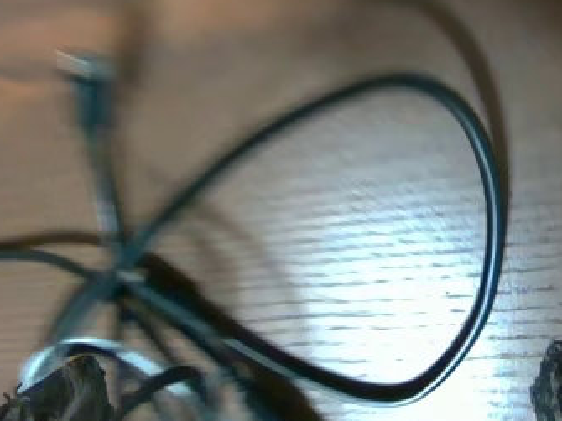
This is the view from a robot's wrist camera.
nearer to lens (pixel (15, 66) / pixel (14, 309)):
pixel (15, 66)
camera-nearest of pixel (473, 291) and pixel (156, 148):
pixel (473, 291)
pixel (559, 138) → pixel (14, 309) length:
214 millimetres
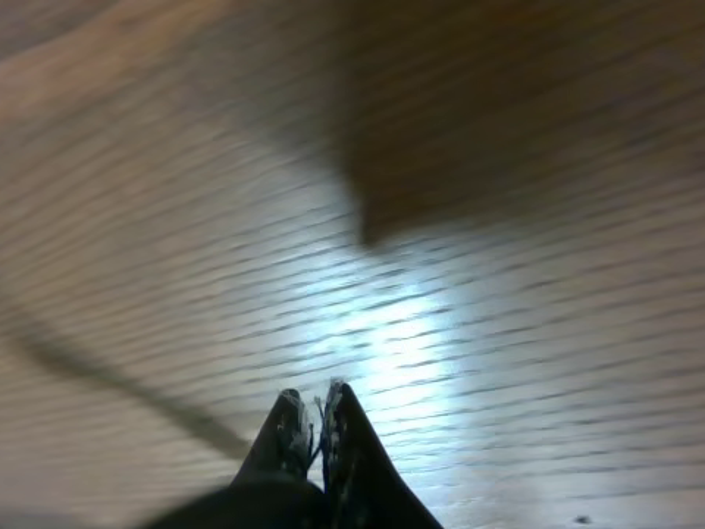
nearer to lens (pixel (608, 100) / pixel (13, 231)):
pixel (608, 100)
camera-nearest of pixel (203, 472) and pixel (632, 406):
pixel (632, 406)
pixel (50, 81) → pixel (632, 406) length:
175 millimetres
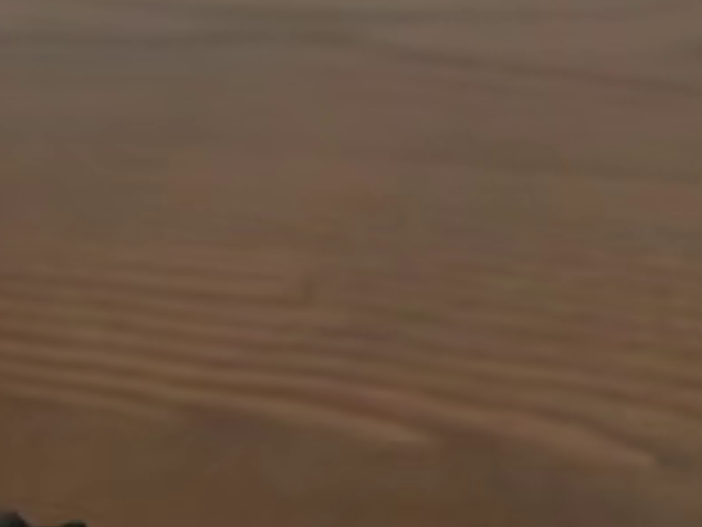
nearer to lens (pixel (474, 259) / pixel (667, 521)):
pixel (667, 521)
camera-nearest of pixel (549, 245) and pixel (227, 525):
pixel (227, 525)
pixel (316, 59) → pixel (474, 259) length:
169 millimetres
